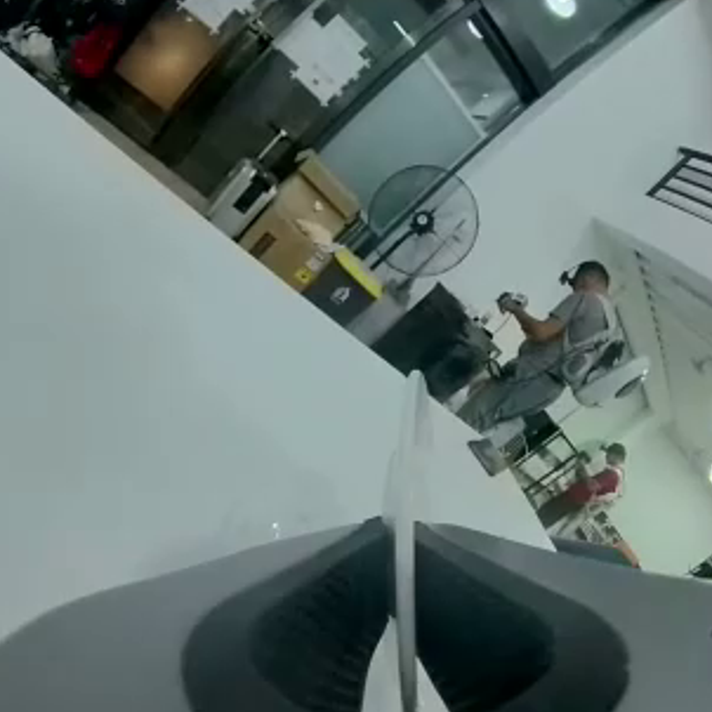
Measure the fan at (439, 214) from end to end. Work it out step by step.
Physical size ≈ 83.4 cm
Edges: (379, 234), (474, 204)
Size in pixels = √((474 − 379)² + (234 − 204)²) = 100 px
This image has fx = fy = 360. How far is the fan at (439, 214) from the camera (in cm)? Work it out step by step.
Distance = focal length × physical size / size in pixels = 360 × 83.4 / 100 = 300.2 cm
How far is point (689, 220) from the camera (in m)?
2.286
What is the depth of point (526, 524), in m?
0.576
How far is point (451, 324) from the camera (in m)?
2.481
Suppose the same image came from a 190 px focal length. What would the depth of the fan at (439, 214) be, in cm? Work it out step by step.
Distance = focal length × physical size / size in pixels = 190 × 83.4 / 100 = 158.5 cm
